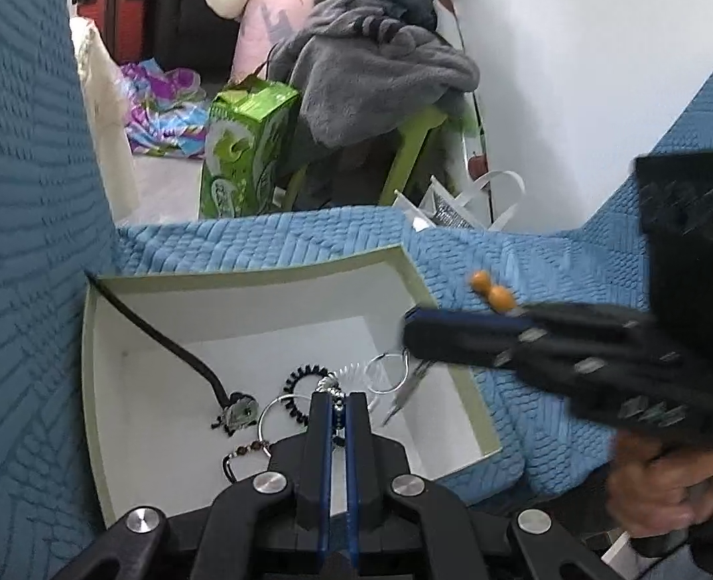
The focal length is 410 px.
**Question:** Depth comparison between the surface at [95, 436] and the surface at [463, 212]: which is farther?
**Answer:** the surface at [463, 212]

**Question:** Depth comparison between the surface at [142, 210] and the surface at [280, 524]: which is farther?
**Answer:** the surface at [142, 210]

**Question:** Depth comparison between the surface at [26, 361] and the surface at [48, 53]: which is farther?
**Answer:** the surface at [48, 53]

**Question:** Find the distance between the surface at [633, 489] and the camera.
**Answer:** around 14.4 centimeters

